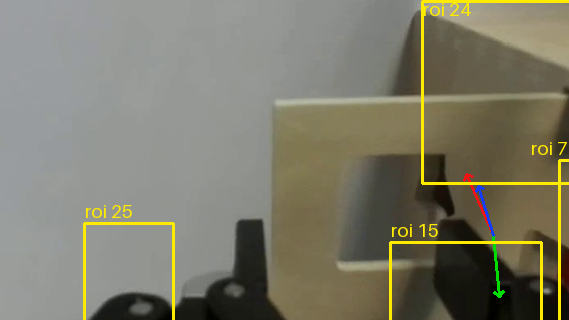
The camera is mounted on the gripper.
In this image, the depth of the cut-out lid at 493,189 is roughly 169 mm.
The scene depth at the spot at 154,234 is 302 mm.
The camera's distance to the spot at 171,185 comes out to 293 mm.
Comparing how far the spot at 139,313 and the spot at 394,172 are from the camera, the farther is the spot at 394,172.
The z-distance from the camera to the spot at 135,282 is 312 mm.
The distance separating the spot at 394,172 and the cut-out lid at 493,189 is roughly 138 mm.
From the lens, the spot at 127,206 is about 295 mm away.
